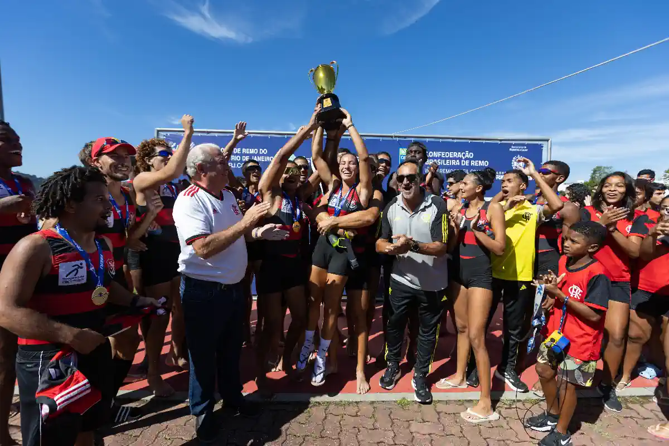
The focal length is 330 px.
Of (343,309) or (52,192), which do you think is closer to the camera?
(52,192)

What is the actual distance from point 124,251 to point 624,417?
5.37 metres

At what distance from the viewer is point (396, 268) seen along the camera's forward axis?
11.5 feet

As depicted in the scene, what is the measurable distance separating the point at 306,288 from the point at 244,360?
1388 mm

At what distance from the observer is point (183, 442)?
9.10ft

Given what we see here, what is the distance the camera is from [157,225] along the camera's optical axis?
3420mm

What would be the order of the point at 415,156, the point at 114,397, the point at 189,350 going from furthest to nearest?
1. the point at 415,156
2. the point at 114,397
3. the point at 189,350

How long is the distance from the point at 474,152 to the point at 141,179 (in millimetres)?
6727

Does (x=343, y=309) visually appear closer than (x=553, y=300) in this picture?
No

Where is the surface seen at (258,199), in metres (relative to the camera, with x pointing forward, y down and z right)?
(3.73, -0.26, -0.86)

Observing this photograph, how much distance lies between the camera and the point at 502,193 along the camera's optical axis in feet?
13.2

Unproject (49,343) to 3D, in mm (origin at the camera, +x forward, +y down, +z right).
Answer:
(1728, 638, -1507)

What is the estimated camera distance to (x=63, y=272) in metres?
1.74

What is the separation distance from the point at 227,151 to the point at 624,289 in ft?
15.1

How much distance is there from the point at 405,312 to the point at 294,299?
3.89ft

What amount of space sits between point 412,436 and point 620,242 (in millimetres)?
2884

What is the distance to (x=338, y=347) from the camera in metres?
4.32

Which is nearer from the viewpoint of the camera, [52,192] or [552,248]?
[52,192]

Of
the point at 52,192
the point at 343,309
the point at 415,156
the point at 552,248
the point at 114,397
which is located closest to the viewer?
the point at 52,192

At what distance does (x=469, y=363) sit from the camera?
3826 millimetres

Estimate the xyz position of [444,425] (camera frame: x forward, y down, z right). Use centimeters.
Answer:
(303, 187, 101)

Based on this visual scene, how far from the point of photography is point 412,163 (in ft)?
10.6

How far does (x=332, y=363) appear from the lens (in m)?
3.93
